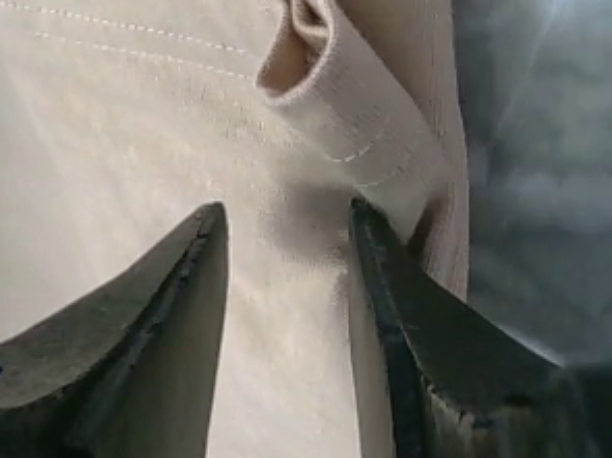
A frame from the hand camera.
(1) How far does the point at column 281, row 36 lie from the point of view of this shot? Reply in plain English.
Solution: The z-distance from the camera to the point at column 281, row 36 is 13 cm.
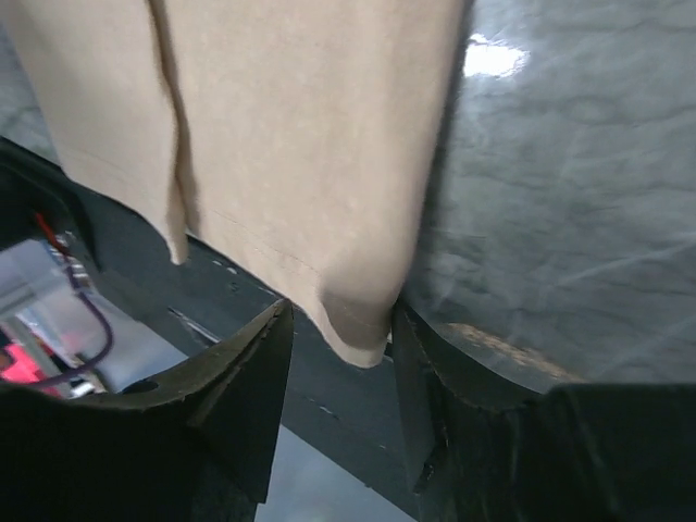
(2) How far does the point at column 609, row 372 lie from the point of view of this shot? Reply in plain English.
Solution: The z-distance from the camera to the point at column 609, row 372 is 11 cm.
